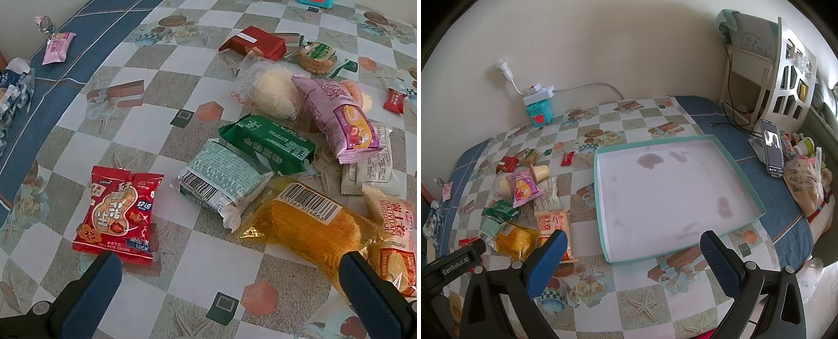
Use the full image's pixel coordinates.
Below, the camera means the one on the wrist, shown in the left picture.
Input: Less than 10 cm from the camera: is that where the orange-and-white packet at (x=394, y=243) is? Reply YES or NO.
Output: NO
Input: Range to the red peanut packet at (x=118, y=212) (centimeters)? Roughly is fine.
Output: 20 cm
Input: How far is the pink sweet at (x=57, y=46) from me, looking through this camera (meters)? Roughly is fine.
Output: 0.38 m
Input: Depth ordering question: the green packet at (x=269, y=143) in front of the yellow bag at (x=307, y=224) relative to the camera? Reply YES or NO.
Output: NO
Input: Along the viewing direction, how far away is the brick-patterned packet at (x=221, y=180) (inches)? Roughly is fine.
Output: 8 in
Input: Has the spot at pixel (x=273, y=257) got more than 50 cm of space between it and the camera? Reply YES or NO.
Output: NO
